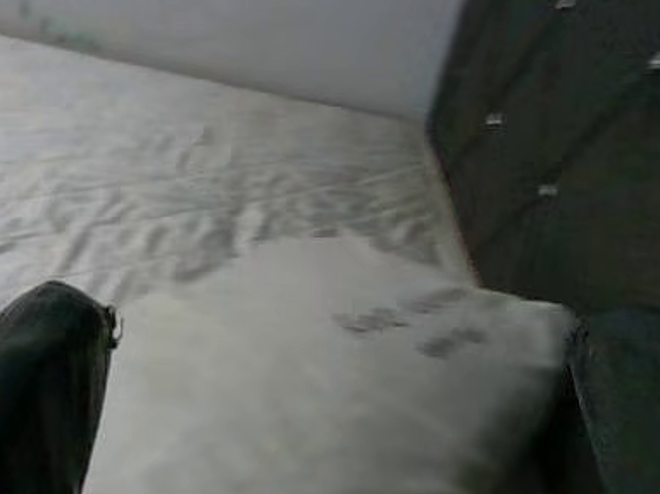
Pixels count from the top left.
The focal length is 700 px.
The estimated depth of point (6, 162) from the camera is 96cm.
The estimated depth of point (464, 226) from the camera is 104cm.
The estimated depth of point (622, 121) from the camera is 65cm.
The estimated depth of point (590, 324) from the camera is 10cm.
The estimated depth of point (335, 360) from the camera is 46cm.
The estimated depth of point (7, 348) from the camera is 7cm.
